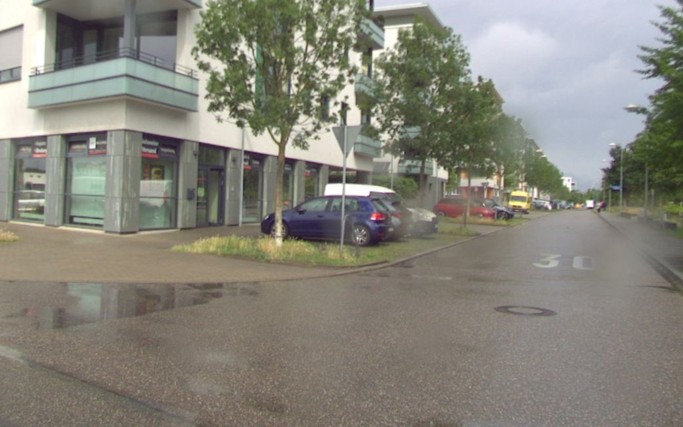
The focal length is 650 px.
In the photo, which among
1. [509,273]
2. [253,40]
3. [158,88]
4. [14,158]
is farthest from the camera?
[14,158]

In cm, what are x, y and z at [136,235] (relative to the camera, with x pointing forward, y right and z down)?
(1968, -634, 68)

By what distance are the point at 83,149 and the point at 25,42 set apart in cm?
544

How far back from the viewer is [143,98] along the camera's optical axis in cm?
1886

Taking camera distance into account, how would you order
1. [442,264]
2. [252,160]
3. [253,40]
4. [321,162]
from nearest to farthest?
1. [253,40]
2. [442,264]
3. [252,160]
4. [321,162]

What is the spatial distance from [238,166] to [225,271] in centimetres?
1301

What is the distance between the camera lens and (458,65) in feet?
89.3

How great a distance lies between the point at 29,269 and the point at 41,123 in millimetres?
11239

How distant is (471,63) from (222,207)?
494 inches

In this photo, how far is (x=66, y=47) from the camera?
2662 cm

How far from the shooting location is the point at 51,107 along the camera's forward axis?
20.6 meters

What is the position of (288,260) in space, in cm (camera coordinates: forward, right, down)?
(1452, -118, 100)

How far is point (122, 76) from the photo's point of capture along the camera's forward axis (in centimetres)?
1808

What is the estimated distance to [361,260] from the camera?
15.1 m

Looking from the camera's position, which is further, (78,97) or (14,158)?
(14,158)

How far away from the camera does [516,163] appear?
2211 inches

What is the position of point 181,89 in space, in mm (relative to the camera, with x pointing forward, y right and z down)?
(20682, -5243, -3956)

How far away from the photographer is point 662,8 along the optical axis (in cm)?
2644

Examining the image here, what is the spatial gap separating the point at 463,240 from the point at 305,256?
12857 millimetres

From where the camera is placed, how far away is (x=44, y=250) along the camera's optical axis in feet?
50.1

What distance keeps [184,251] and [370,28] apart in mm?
7109

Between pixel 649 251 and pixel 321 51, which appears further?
pixel 649 251

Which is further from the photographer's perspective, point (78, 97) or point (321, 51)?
point (78, 97)
